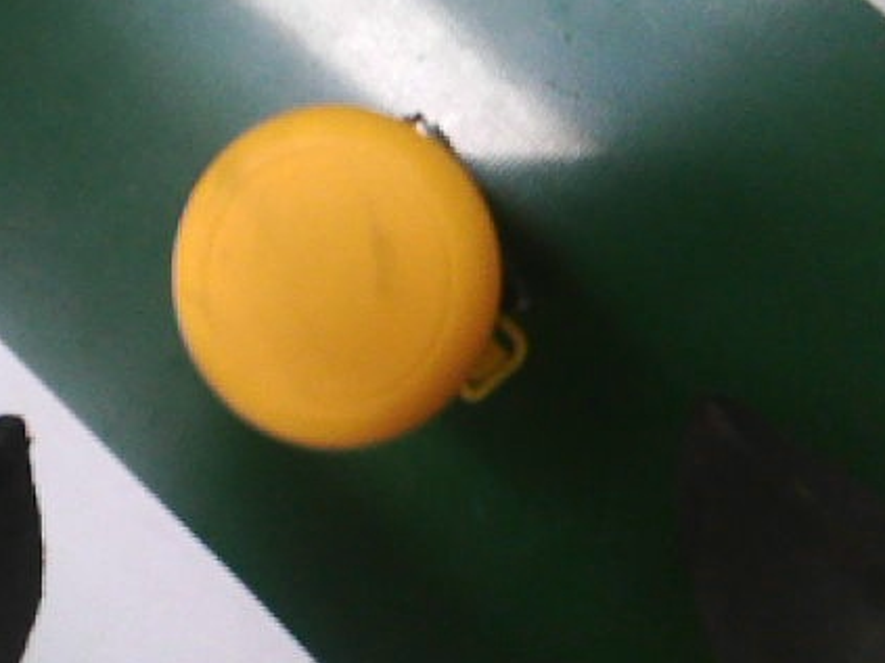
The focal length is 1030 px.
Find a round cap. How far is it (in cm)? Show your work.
Location: (333, 275)
Opposite edges: (291, 110), (383, 441)
Span in pixels = sqrt((383 - 291)**2 + (441 - 110)**2) = 344 px
Physical span ~ 4.4 cm
Distance = focal length * physical span / span in pixels = 1030 * 4.4 / 344 = 13.2 cm
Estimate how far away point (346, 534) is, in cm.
18.9
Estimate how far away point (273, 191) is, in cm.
12.9
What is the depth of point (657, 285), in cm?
17.9
